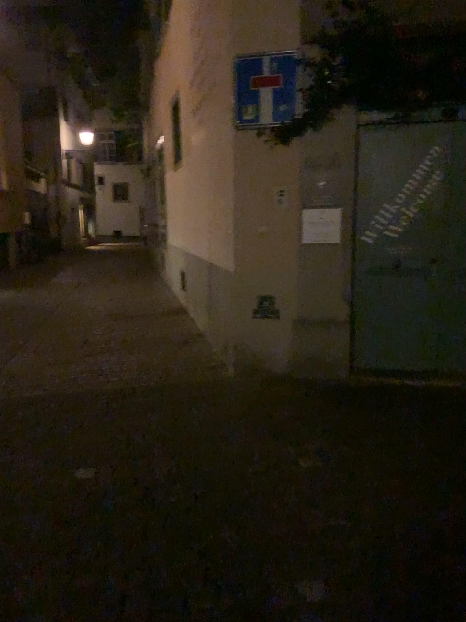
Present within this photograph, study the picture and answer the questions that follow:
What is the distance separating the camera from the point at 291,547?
223cm

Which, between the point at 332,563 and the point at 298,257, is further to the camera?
the point at 298,257

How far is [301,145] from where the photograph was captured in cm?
417

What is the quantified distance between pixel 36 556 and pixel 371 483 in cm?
164

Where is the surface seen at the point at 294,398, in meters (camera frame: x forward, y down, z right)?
(3.91, 0.71, 0.46)

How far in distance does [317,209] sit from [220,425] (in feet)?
6.14

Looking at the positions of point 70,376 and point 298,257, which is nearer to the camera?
point 298,257

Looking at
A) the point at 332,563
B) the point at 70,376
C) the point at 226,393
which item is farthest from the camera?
the point at 70,376

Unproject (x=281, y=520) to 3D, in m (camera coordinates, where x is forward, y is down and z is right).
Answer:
(2.42, 1.01, 0.23)

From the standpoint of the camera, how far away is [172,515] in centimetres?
249

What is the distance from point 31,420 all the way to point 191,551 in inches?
75.4

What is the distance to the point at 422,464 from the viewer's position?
289 centimetres

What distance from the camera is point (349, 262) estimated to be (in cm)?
418

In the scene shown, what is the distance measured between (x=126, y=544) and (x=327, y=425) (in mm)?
1611

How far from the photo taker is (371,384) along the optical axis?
4133 mm

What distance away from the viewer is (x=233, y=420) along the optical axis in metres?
3.57

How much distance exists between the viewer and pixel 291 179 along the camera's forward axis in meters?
4.36

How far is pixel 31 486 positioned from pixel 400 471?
199 centimetres

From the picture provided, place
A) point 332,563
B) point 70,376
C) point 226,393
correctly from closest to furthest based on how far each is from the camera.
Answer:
point 332,563 → point 226,393 → point 70,376

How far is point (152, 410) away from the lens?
379cm

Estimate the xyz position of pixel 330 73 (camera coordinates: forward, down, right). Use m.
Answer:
(3.88, -1.73, 0.73)

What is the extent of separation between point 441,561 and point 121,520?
1.42 m
